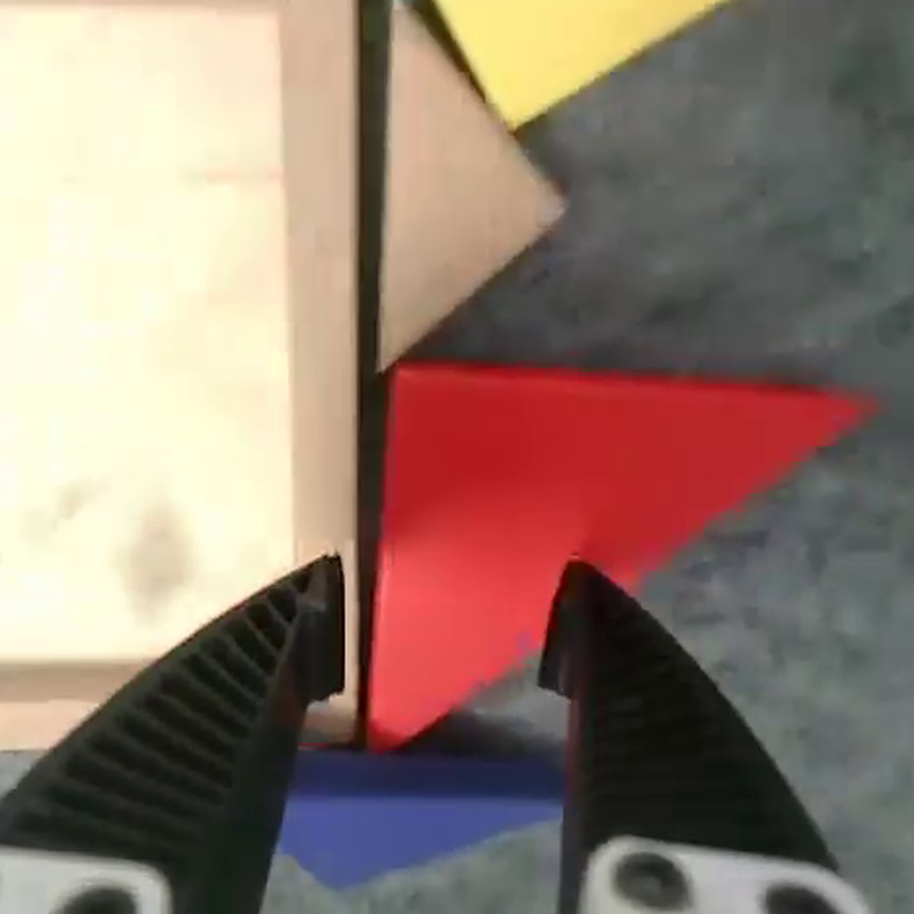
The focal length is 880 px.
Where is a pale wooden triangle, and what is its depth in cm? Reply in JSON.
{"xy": [451, 201], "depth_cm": 12.0}
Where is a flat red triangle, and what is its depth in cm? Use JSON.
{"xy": [548, 494], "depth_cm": 13.3}
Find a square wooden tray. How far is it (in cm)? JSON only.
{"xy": [324, 271], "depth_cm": 12.4}
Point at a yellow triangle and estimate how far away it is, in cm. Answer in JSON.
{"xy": [568, 38], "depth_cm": 11.3}
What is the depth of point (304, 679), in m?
0.117
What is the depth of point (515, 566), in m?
0.137
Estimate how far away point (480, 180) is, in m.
0.120
